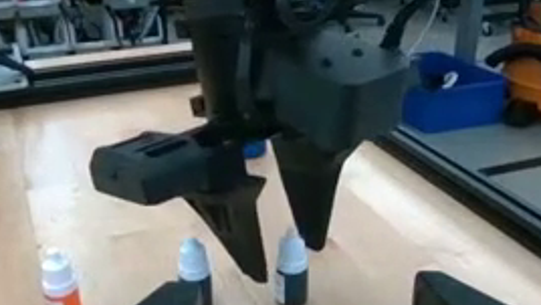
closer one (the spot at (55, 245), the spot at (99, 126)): The spot at (55, 245)
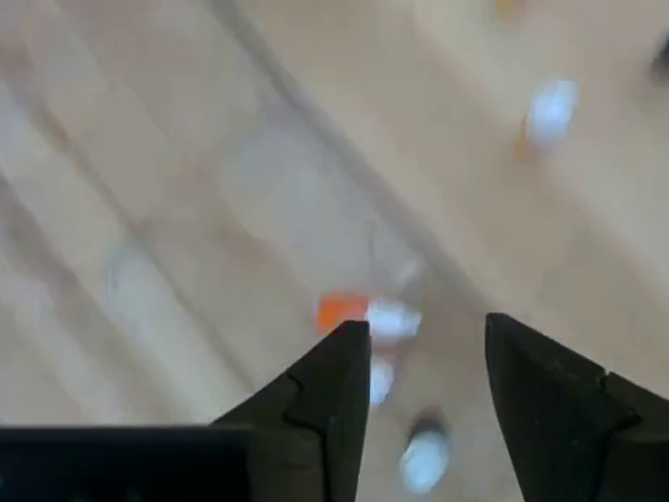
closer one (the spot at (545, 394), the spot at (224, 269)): The spot at (545, 394)
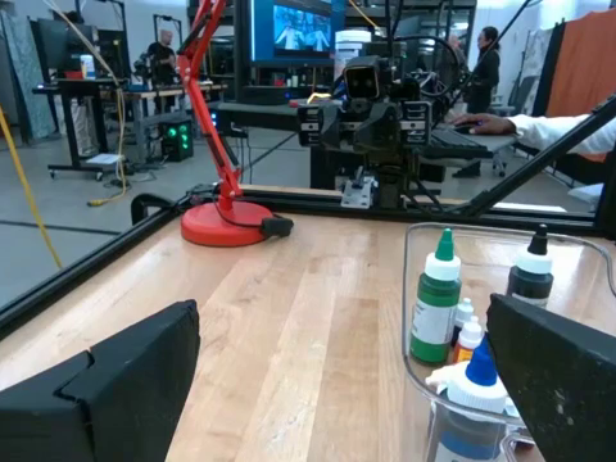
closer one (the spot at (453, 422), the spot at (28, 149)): The spot at (453, 422)
